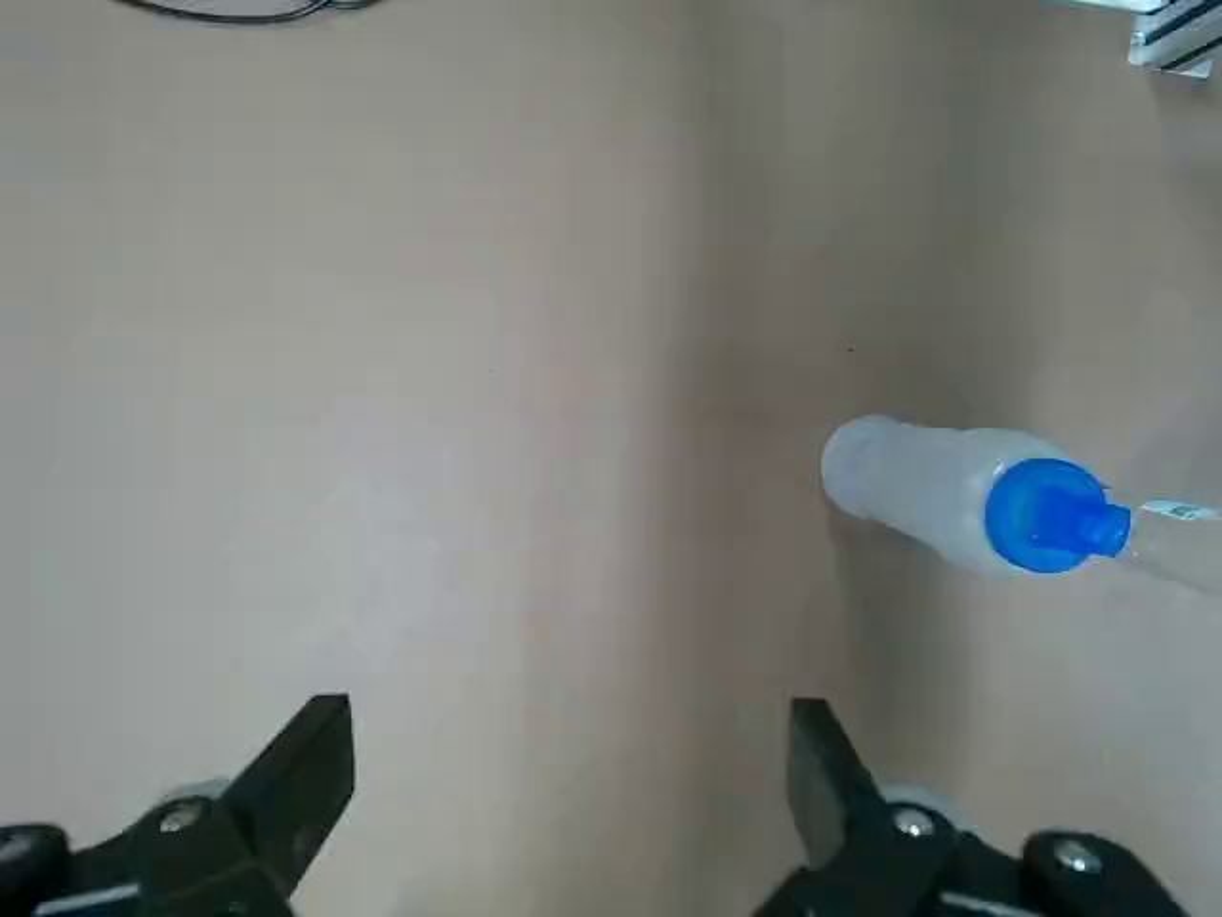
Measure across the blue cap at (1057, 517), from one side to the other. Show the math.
Real size ≈ 5.9 cm
Opposite edges: (1057, 461), (1057, 572)
Apparent size = 572 - 461 = 111 px
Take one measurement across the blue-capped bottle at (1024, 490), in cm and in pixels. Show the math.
Real size ≈ 8.0 cm
Opposite edges: (1016, 572), (1030, 435)
Apparent size = √((1030 - 1016)² + (572 - 435)²) = 138 px
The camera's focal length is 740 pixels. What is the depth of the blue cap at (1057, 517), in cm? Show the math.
Depth = focal length × real size / apparent size = 740 × 5.9 / 111 = 39.3 cm
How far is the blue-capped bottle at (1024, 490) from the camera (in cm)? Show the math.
Depth = focal length × real size / apparent size = 740 × 8.0 / 138 = 42.9 cm
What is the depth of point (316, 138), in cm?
57.4
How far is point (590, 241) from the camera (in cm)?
59.9
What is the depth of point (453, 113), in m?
0.580
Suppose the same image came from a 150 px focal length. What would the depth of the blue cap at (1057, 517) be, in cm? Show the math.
Depth = focal length × real size / apparent size = 150 × 5.9 / 111 = 8.0 cm
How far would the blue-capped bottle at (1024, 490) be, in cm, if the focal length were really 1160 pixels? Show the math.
Depth = focal length × real size / apparent size = 1160 × 8.0 / 138 = 67.2 cm
